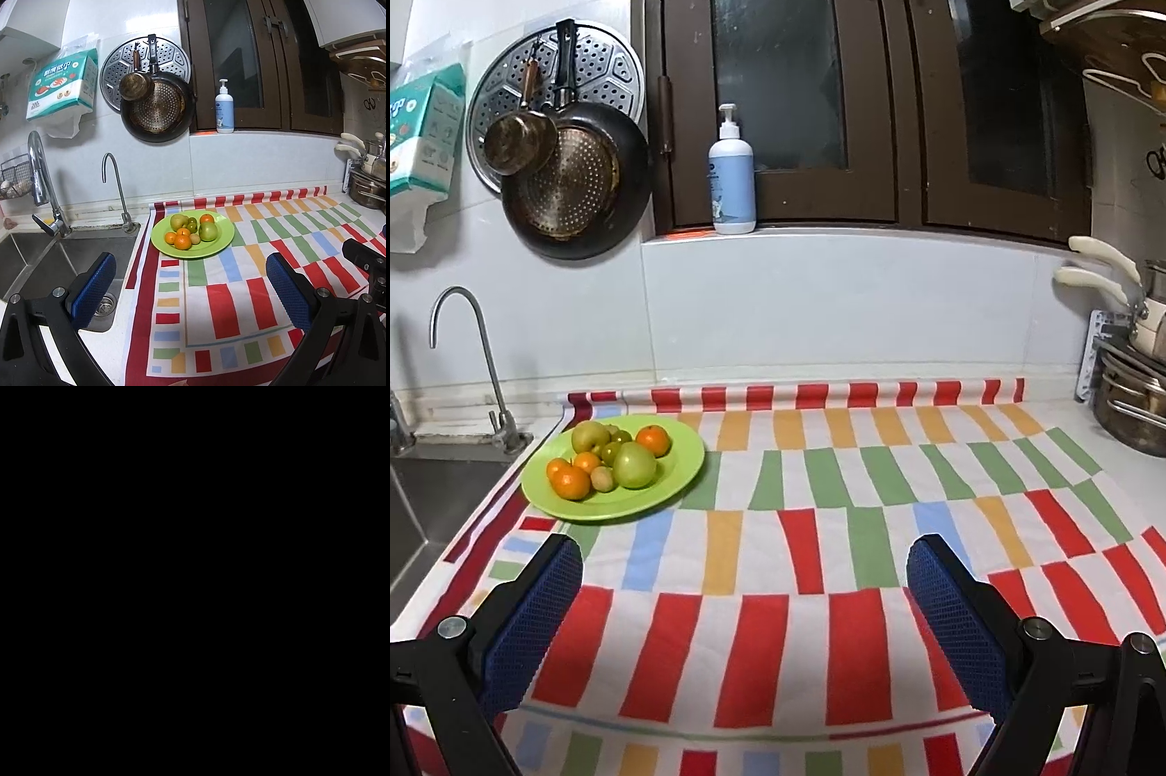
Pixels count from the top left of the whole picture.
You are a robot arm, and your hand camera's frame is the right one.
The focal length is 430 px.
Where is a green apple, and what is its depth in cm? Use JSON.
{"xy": [634, 466], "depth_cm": 43.5}
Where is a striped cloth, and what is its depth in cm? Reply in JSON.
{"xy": [807, 595], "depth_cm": 31.7}
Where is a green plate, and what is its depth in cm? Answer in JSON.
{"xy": [684, 471], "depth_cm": 46.2}
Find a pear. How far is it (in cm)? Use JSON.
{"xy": [592, 437], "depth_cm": 49.0}
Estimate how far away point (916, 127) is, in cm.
50.5
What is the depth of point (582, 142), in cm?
43.4
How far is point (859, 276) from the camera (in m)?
0.553
